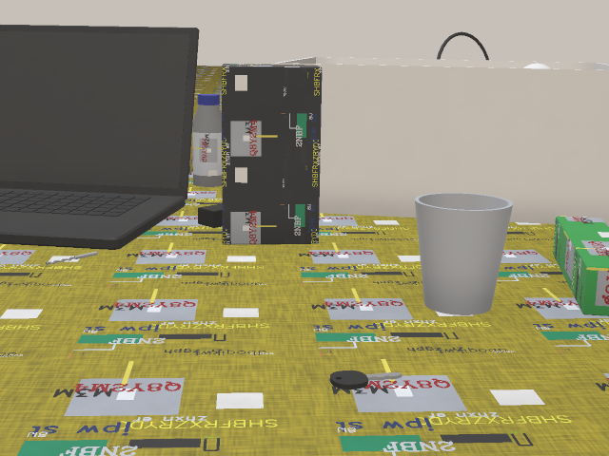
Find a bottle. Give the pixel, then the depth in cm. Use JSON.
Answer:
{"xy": [207, 142], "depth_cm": 116.0}

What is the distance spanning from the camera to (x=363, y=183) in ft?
3.281

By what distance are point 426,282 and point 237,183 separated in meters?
0.255

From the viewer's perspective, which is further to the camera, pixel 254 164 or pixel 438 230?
pixel 254 164

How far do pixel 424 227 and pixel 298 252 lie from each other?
0.208 metres

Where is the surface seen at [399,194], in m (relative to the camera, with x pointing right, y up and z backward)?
(0.108, 0.038, -0.996)

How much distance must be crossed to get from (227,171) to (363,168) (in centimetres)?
21.0

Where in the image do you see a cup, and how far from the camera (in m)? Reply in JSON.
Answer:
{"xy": [461, 249], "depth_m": 0.635}

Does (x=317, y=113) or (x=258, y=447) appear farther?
(x=317, y=113)

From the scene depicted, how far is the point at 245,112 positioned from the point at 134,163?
267mm

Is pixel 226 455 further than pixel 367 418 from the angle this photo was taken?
No

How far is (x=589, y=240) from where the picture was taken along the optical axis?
73.1 cm

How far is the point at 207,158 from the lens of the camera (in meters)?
1.165

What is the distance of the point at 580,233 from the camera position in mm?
759

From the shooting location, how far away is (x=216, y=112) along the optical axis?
1162mm

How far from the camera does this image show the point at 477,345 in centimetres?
58.9

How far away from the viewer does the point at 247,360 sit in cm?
55.5

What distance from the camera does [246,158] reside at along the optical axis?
84.0 centimetres

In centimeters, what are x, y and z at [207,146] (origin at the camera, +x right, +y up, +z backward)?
(-12.8, 10.8, -116.1)

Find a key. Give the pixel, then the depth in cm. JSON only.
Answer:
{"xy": [358, 378], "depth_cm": 52.1}

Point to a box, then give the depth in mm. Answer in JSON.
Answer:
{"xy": [270, 153], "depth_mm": 840}
